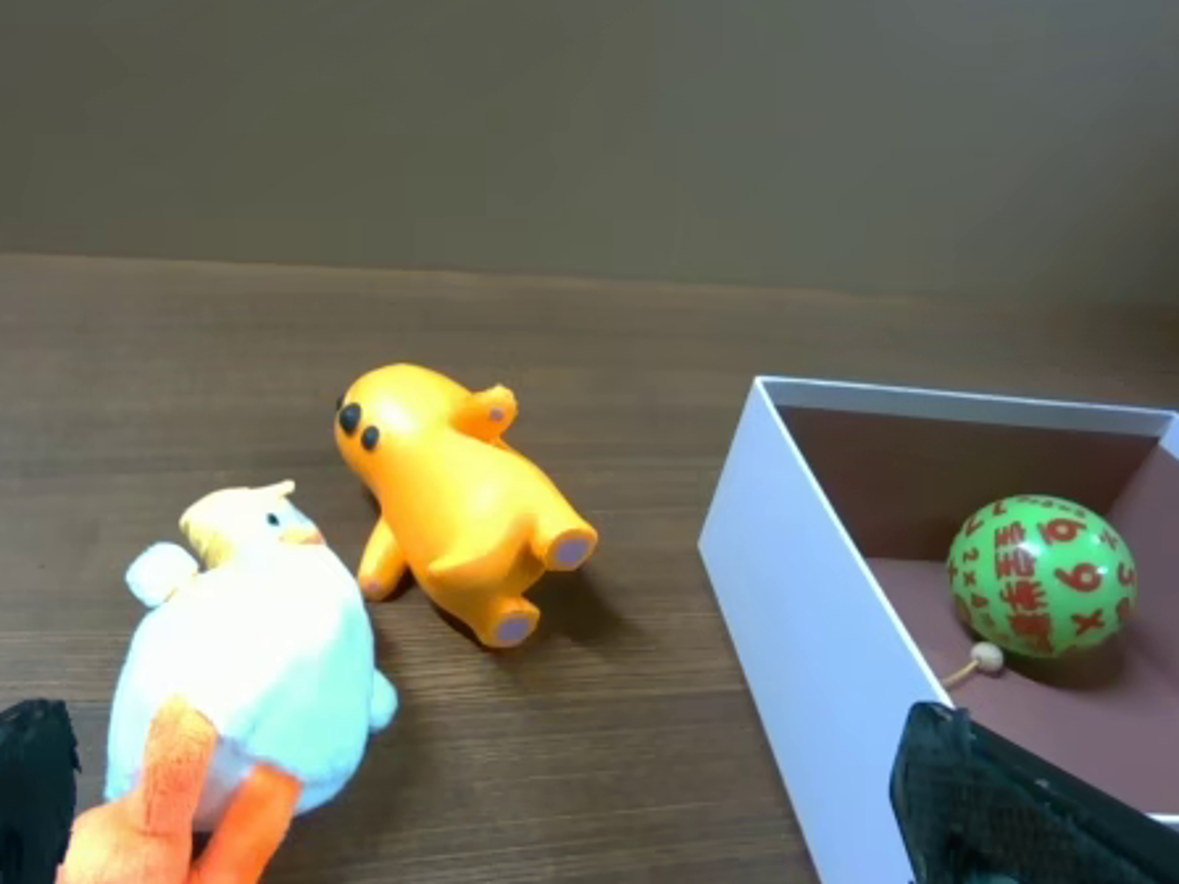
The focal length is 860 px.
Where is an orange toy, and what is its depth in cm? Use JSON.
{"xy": [477, 527], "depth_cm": 30.6}
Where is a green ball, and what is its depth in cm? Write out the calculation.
Position in the image: (1040, 556)
Endpoints: (1042, 495), (1042, 656)
Size in pixels = 656 - 495 = 161 px
Physical size ≈ 6.3 cm
Depth = focal length * physical size / size in pixels = 860 * 6.3 / 161 = 33.7 cm
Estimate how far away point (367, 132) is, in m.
0.557
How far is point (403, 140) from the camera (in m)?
0.564
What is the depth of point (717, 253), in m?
0.649
